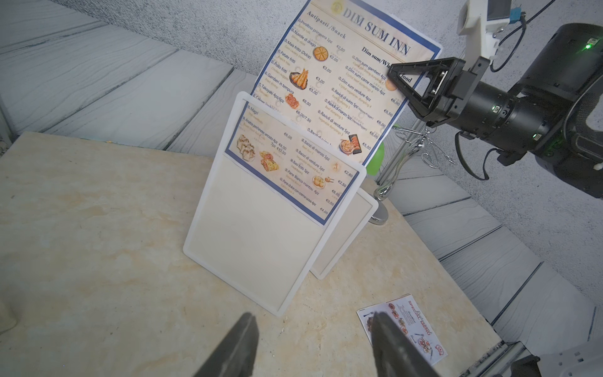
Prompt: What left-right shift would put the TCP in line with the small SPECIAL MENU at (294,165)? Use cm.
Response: 2.2 left

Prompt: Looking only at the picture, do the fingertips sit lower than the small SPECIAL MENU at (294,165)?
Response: yes

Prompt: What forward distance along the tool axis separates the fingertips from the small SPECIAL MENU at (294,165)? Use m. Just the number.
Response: 0.245

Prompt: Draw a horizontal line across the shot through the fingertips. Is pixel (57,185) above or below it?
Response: above

